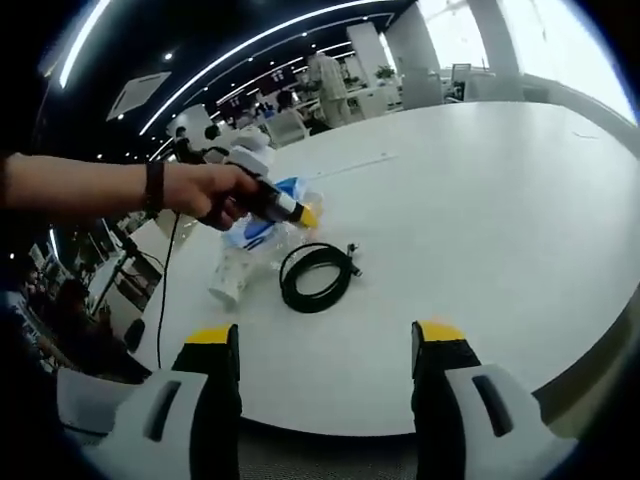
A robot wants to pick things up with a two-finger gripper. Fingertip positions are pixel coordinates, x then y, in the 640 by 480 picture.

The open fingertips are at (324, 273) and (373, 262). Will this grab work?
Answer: Yes

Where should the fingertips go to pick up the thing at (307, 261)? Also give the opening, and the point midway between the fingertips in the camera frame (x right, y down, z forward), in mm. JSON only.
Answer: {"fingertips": [[305, 276], [317, 240]], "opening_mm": 77, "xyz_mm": [-18, 32, 331]}

